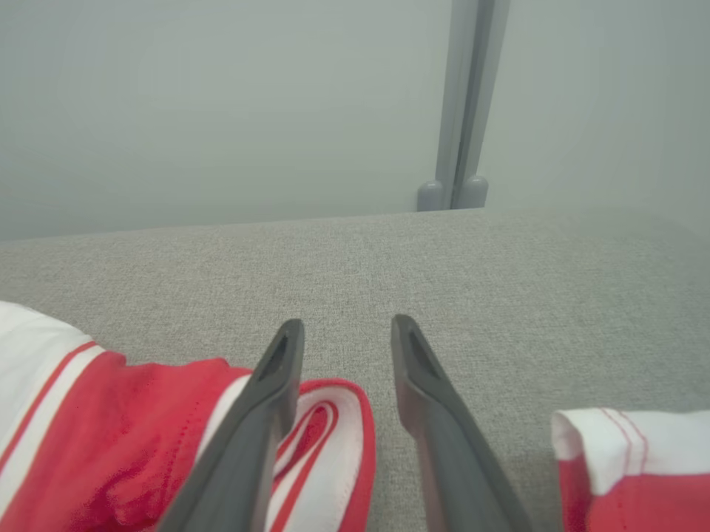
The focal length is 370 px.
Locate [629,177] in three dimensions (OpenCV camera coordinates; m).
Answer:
(0.430, -0.139, 0.592)

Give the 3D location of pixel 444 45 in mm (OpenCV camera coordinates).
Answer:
(110, -273, 475)

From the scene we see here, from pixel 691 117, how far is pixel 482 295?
55.6cm

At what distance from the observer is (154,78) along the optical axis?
49.8cm

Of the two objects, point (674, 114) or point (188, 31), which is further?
point (674, 114)

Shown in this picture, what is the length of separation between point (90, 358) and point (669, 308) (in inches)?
11.61

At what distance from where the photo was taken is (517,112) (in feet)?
1.735

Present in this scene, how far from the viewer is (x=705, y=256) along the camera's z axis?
0.783ft

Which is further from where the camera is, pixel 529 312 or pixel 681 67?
pixel 681 67

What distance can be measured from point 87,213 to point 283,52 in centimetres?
45.5

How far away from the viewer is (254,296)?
0.224 m

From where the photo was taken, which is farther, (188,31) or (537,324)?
(188,31)

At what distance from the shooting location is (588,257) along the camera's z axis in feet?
0.780

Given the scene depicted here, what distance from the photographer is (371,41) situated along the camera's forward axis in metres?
0.472

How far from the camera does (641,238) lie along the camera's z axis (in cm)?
25.4

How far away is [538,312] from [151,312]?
226 millimetres

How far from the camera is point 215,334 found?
20.1 cm
